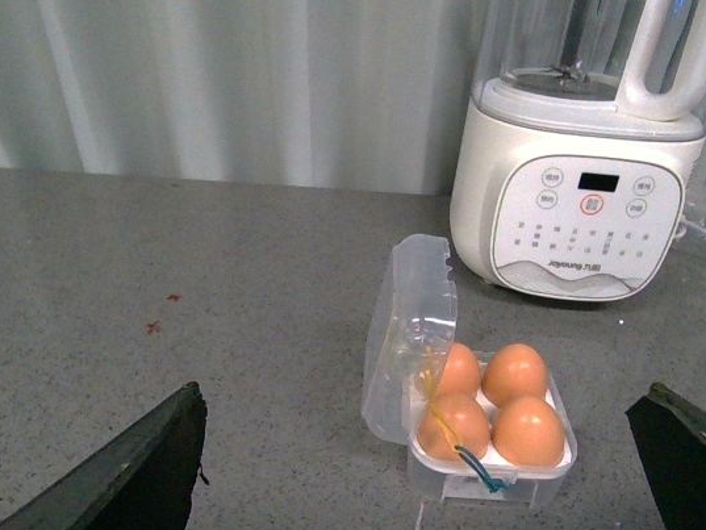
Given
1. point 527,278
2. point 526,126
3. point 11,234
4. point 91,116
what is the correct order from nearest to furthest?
point 526,126, point 527,278, point 11,234, point 91,116

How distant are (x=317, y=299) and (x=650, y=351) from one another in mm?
298

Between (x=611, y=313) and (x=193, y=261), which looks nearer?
(x=611, y=313)

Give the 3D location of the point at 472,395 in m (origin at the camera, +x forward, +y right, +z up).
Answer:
(0.328, 0.076, -0.083)

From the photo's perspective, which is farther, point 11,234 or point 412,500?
point 11,234

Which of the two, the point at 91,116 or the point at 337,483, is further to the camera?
the point at 91,116

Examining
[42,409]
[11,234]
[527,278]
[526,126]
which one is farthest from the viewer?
[11,234]

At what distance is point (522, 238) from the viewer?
447mm

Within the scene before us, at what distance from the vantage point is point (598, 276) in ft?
1.489

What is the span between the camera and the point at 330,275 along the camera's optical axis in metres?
0.529

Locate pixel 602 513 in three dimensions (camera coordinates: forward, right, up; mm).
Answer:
(298, 149, -148)

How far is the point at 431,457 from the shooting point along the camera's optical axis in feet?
0.943

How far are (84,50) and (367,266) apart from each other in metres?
0.457

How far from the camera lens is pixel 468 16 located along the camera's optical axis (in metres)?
0.621

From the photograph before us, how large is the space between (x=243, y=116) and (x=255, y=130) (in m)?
0.023

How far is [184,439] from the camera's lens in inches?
3.48

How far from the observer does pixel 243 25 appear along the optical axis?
2.123 ft

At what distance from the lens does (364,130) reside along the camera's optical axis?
69.6cm

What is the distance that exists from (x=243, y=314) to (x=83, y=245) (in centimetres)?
23.0

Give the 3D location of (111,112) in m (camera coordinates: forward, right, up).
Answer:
(0.711, -0.319, 0.201)

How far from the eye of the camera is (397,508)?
297 millimetres

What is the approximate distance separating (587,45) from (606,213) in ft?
0.618

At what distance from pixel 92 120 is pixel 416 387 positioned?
0.647 m
